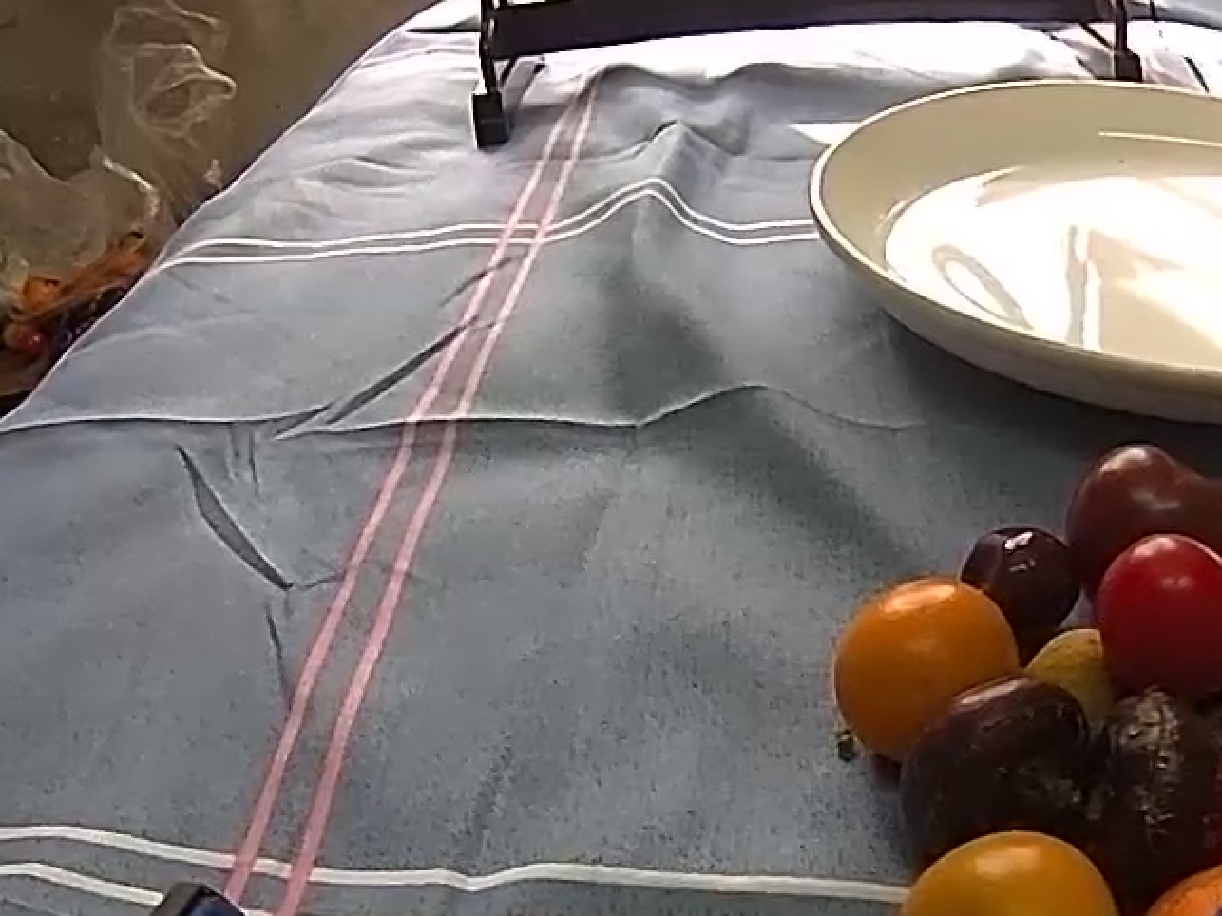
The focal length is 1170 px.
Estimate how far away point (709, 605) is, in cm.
28.8
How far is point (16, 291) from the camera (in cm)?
107.7
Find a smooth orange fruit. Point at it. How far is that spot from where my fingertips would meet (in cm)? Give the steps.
Where the fingertips would meet: pixel (725, 876), depth: about 13.1 cm
Smooth orange fruit: pixel (924, 639), depth: about 23.0 cm
Ahead = object depth - fingertip depth = 23.0 - 13.1 = 9.9 cm
Right of the fingertips: about 3.9 cm
Down from the fingertips: about -2.1 cm
Distance = sqrt(ahead^2 + right^2 + down^2) = sqrt(9.9^2 + 3.9^2 + (-2.1)^2) = 10.8 cm
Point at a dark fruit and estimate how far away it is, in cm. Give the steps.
Location: (998, 761)
Edge pixels: (902, 782), (1088, 751)
Span in pixels = sqrt((1088 - 902)^2 + (782 - 751)^2) = 189 px
True span: about 3.5 cm
Distance from the camera = focal length * true span / span in pixels = 1170 * 3.5 / 189 = 21.7 cm
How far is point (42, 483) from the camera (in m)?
0.347
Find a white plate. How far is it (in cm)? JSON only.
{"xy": [1167, 253], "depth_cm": 40.4}
